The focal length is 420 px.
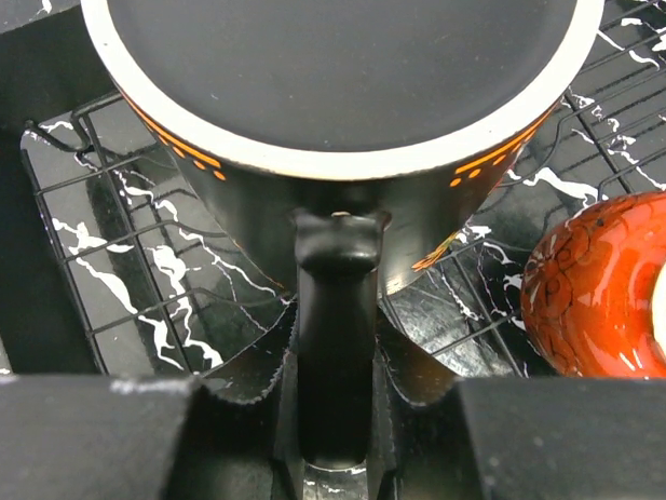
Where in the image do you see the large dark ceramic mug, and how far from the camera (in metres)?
(336,75), 0.076 metres

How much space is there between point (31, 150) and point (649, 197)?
0.931ft

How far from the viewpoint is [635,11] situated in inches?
9.44

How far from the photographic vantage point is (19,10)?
0.246 meters

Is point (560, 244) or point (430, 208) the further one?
point (560, 244)

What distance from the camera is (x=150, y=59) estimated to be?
0.076 metres

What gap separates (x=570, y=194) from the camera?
0.721ft

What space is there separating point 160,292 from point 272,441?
0.157 metres

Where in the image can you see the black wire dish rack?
(120, 269)

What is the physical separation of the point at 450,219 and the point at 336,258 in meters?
0.035

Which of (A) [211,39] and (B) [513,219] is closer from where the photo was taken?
(A) [211,39]

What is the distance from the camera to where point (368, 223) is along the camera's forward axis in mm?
79

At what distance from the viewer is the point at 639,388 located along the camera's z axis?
0.033m

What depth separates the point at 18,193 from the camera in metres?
0.187

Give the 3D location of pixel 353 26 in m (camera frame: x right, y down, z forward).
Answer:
(0.004, -0.042, 0.079)

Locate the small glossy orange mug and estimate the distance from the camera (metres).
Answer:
[606, 280], 0.133 metres

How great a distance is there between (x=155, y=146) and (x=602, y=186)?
239mm

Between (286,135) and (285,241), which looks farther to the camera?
(285,241)

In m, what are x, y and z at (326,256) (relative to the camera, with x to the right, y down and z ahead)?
(-0.001, 0.001, 0.079)

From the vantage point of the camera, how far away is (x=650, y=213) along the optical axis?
0.135 metres
